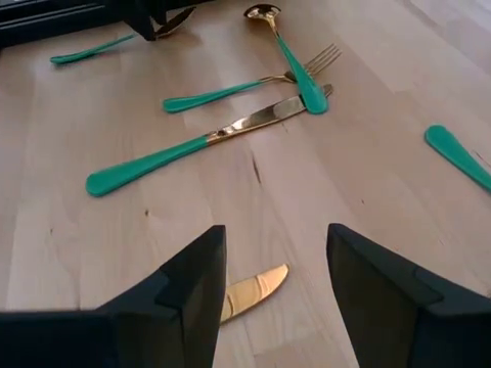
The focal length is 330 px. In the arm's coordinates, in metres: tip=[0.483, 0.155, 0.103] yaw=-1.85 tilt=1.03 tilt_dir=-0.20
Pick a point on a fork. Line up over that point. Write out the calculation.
Fork: at (175, 105)
Where the gripper would land: (289, 326)
Error right in the image: about -0.090 m
Error up in the image: about 0.192 m
Image right, in the arm's axes = (cos(yaw), sin(yaw)) = (cos(-1.85), sin(-1.85)) = (-0.276, -0.961)
Image up, in the arm's axes = (-sin(yaw), cos(yaw)) = (0.961, -0.276)
Move = error right * image right + error up * image up = -0.090 * (-0.276, -0.961) + 0.192 * (0.961, -0.276) = (0.209, 0.033) m
Goal = tip + move = (0.483, 0.155) + (0.209, 0.033) = (0.692, 0.188) m
Length of the move = sqrt(0.209^2 + 0.033^2) = 0.212 m
Lined up to begin with (within 0.02 m)? 0.212 >= 0.02, so no
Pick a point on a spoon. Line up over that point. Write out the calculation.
Spoon: at (307, 85)
Where the gripper would land: (289, 326)
Error right in the image: about 0.031 m
Error up in the image: about 0.207 m
Image right, in the arm's axes = (cos(yaw), sin(yaw)) = (cos(-1.85), sin(-1.85)) = (-0.276, -0.961)
Image up, in the arm's axes = (-sin(yaw), cos(yaw)) = (0.961, -0.276)
Move = error right * image right + error up * image up = 0.031 * (-0.276, -0.961) + 0.207 * (0.961, -0.276) = (0.190, -0.087) m
Goal = tip + move = (0.483, 0.155) + (0.190, -0.087) = (0.673, 0.068) m
Length of the move = sqrt(0.190^2 + (-0.087)^2) = 0.209 m
Lined up to begin with (within 0.02 m)? 0.209 >= 0.02, so no
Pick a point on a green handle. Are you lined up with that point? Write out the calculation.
Green handle: at (441, 139)
Where the gripper would land: (289, 326)
Error right in the image: about 0.129 m
Error up in the image: about 0.137 m
Image right, in the arm's axes = (cos(yaw), sin(yaw)) = (cos(-1.85), sin(-1.85)) = (-0.276, -0.961)
Image up, in the arm's axes = (-sin(yaw), cos(yaw)) = (0.961, -0.276)
Move = error right * image right + error up * image up = 0.129 * (-0.276, -0.961) + 0.137 * (0.961, -0.276) = (0.096, -0.162) m
Goal = tip + move = (0.483, 0.155) + (0.096, -0.162) = (0.579, -0.007) m
Length of the move = sqrt(0.096^2 + (-0.162)^2) = 0.188 m
Lined up (within 0.02 m)? 0.188 >= 0.02, so no
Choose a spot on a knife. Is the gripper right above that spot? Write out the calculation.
Knife: at (107, 179)
Where the gripper would land: (289, 326)
Error right in the image: about -0.132 m
Error up in the image: about 0.108 m
Image right, in the arm's axes = (cos(yaw), sin(yaw)) = (cos(-1.85), sin(-1.85)) = (-0.276, -0.961)
Image up, in the arm's axes = (-sin(yaw), cos(yaw)) = (0.961, -0.276)
Move = error right * image right + error up * image up = -0.132 * (-0.276, -0.961) + 0.108 * (0.961, -0.276) = (0.140, 0.097) m
Goal = tip + move = (0.483, 0.155) + (0.140, 0.097) = (0.623, 0.252) m
Length of the move = sqrt(0.140^2 + 0.097^2) = 0.170 m
Lined up (within 0.02 m)? 0.170 >= 0.02, so no
